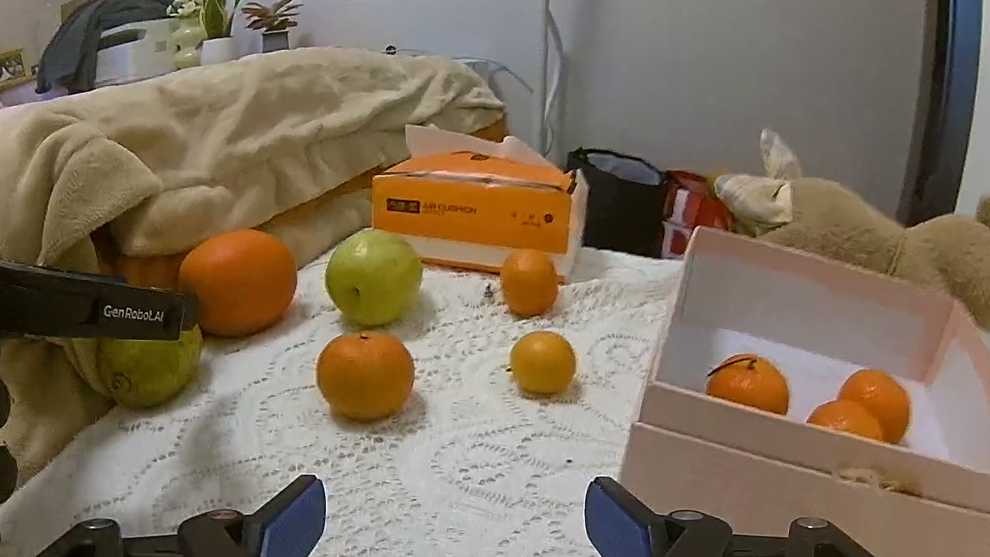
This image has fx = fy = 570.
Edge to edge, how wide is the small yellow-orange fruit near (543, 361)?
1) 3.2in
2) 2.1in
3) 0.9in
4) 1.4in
4)
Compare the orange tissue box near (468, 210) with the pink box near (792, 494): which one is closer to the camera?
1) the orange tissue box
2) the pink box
2)
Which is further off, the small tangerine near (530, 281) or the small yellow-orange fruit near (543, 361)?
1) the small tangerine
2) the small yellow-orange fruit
1)
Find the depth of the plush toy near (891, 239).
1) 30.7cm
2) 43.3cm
1)
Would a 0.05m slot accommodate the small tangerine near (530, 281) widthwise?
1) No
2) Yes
2)
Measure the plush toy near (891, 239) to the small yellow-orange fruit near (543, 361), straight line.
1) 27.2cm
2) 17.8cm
1)
